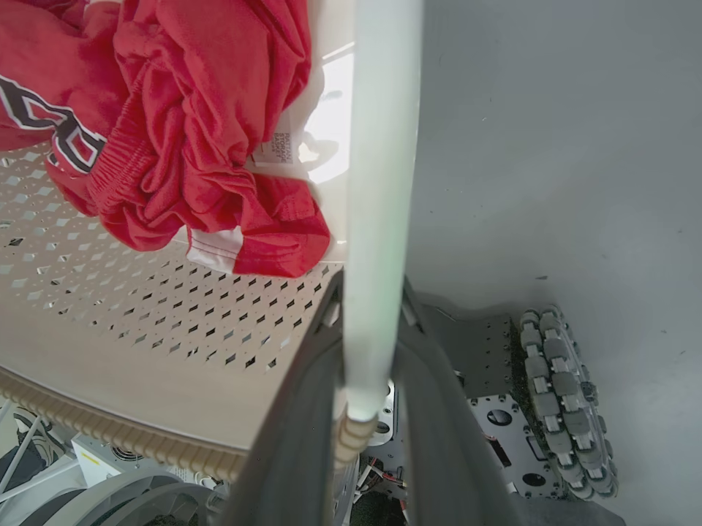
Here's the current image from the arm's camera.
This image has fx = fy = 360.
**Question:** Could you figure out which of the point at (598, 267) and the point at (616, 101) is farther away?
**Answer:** the point at (598, 267)

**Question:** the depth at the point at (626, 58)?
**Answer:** 33.1 centimetres

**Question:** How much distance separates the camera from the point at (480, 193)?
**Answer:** 44.7 centimetres

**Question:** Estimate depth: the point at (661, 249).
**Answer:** 41.1 centimetres

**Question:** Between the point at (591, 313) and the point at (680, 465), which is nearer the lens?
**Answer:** the point at (591, 313)

